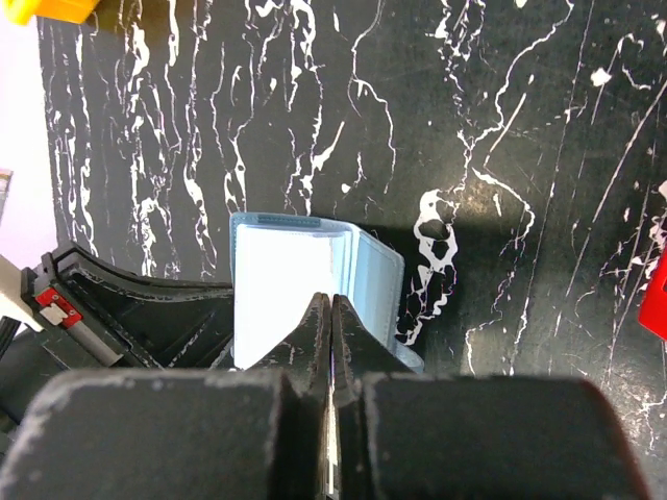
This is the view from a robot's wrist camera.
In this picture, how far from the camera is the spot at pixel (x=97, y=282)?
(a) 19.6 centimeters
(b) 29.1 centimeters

a

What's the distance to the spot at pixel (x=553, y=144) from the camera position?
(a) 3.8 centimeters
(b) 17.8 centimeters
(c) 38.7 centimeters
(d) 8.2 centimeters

b

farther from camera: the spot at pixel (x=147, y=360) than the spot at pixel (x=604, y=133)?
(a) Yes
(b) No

a

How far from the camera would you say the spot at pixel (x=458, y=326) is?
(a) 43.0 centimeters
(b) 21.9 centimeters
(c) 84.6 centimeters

b

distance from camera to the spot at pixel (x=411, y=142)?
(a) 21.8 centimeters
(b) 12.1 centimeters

a

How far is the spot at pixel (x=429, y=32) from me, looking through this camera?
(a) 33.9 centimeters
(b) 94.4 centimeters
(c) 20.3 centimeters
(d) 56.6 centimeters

c

